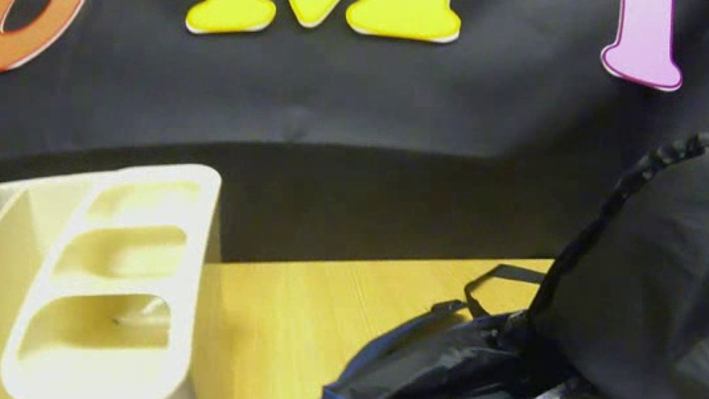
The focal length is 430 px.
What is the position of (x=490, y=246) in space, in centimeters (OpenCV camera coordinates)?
(20.3, 7.7, 60.1)

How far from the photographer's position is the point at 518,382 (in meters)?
0.28

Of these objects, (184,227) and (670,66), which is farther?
(670,66)

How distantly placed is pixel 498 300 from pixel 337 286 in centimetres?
21.2

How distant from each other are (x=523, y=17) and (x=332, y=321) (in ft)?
1.62

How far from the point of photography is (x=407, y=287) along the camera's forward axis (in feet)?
1.70

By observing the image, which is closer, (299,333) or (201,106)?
(299,333)

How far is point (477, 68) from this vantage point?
50.7 centimetres

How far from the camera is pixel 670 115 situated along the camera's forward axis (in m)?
0.51

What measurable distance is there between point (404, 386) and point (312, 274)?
284mm

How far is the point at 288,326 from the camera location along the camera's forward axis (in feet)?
1.33

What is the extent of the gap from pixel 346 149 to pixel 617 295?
389 millimetres

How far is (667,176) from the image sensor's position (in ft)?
0.59

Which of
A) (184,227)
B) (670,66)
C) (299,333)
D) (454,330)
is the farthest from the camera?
(670,66)

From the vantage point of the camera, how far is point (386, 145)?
1.732ft

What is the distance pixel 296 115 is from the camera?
0.51 m

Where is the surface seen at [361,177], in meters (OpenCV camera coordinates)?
(0.008, -0.032, 0.538)

